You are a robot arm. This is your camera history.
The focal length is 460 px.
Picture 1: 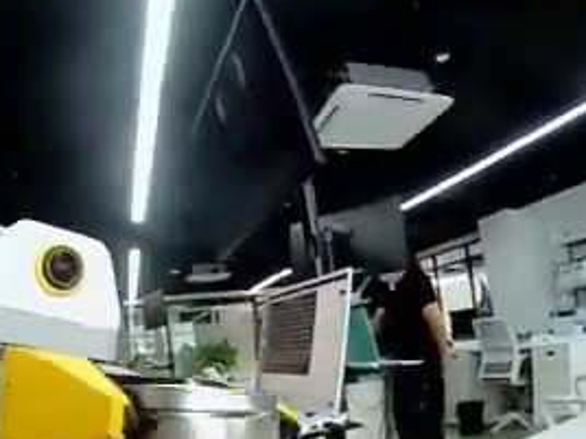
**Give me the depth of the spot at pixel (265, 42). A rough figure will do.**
Approx. 0.7 m

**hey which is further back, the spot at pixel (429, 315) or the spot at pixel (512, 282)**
The spot at pixel (512, 282)

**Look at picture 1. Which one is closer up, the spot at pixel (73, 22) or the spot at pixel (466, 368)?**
The spot at pixel (73, 22)

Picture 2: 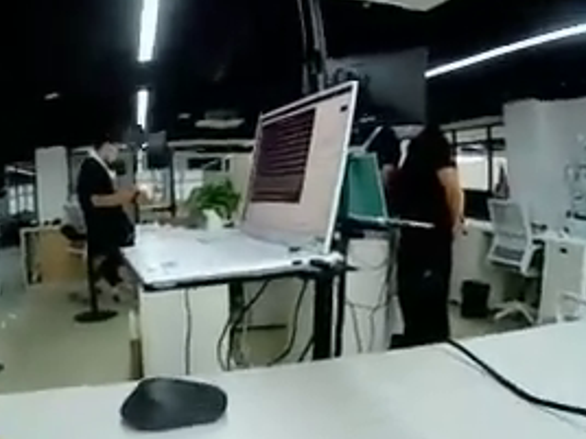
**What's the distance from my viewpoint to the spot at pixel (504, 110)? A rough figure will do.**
Approx. 5.4 m

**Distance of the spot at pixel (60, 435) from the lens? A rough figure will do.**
Approx. 0.3 m

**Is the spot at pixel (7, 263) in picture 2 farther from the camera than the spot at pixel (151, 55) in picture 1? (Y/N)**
Y

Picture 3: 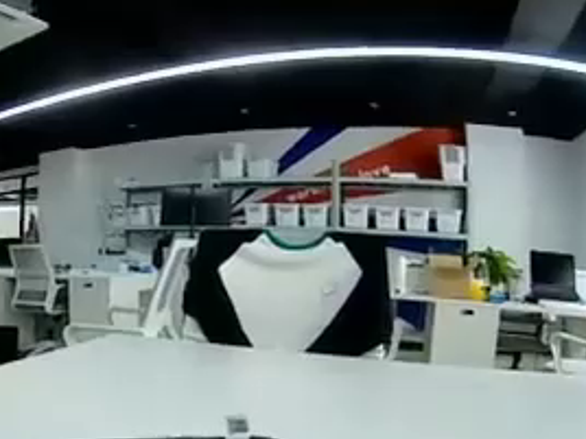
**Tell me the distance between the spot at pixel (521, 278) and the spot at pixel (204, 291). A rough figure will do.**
Approx. 2.5 m

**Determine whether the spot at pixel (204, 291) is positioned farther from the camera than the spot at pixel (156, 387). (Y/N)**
Y

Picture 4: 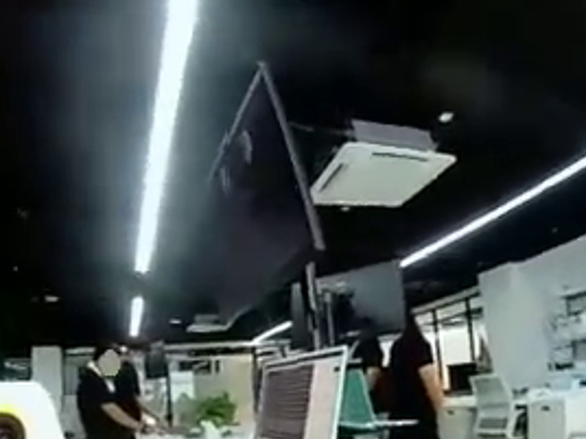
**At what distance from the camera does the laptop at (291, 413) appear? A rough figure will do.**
Approx. 0.9 m

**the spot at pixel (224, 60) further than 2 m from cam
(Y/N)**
Y

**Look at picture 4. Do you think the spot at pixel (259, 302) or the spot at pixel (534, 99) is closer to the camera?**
The spot at pixel (259, 302)

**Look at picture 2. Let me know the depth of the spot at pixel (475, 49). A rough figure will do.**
Approx. 4.2 m

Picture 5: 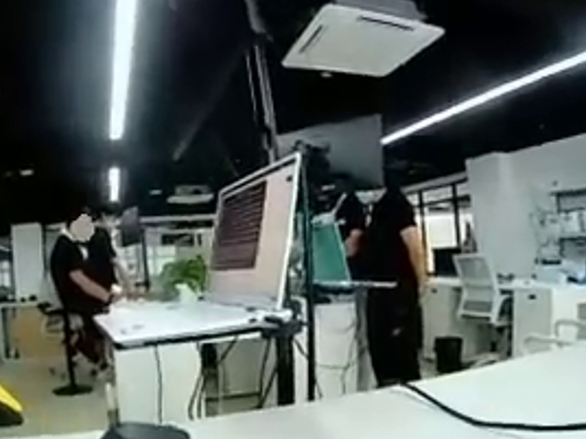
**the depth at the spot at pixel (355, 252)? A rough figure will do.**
Approx. 2.2 m

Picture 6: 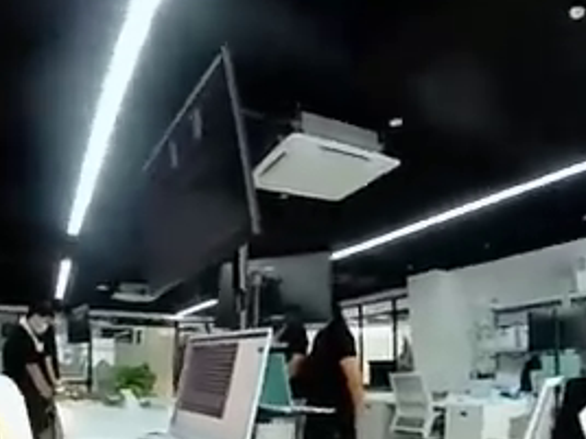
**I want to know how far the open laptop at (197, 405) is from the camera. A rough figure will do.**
Approx. 0.9 m

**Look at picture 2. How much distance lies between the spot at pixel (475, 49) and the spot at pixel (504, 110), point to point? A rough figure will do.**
Approx. 1.5 m

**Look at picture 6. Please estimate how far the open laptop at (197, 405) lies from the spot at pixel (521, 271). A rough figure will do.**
Approx. 5.4 m

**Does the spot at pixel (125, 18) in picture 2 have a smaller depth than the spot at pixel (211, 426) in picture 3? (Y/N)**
N

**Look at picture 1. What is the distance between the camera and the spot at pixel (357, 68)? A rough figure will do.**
Approx. 3.0 m

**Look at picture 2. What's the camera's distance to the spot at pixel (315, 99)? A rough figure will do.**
Approx. 0.7 m

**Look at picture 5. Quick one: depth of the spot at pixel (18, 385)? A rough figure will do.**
Approx. 3.5 m

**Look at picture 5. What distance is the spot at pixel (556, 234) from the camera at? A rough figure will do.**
Approx. 5.0 m

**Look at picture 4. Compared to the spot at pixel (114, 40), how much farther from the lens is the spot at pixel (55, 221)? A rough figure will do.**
Approx. 1.7 m

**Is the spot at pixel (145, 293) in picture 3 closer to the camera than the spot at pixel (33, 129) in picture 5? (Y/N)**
Y

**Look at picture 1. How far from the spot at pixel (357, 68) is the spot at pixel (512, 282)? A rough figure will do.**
Approx. 3.7 m

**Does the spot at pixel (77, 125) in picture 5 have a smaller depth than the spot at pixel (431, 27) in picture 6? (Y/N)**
N

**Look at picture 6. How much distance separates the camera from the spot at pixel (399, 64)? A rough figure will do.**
Approx. 2.9 m

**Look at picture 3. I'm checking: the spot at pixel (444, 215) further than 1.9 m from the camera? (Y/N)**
Y

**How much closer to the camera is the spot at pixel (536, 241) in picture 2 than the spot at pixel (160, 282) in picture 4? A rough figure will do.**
2.3 m

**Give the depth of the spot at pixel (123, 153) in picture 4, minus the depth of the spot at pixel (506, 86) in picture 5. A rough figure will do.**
-0.7 m

